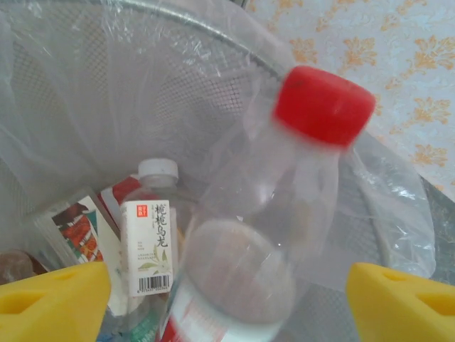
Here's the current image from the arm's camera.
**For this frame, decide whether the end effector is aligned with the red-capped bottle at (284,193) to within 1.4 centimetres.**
no

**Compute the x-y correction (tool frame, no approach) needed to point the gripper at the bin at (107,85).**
left: 7.8 centimetres, up: 4.3 centimetres

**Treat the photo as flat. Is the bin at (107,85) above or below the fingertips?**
above

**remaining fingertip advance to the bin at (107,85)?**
11.6 centimetres

